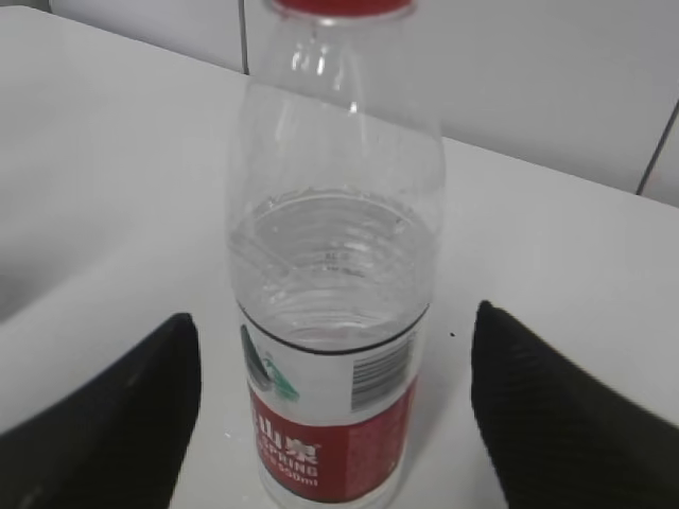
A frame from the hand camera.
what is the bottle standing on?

it's standing on a white surface.

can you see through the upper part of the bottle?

yes, it's see-through

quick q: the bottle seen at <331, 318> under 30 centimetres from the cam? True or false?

True

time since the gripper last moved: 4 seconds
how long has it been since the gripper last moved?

it's been 4 seconds since the gripper last moved.

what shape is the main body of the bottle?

roughly cylindrical

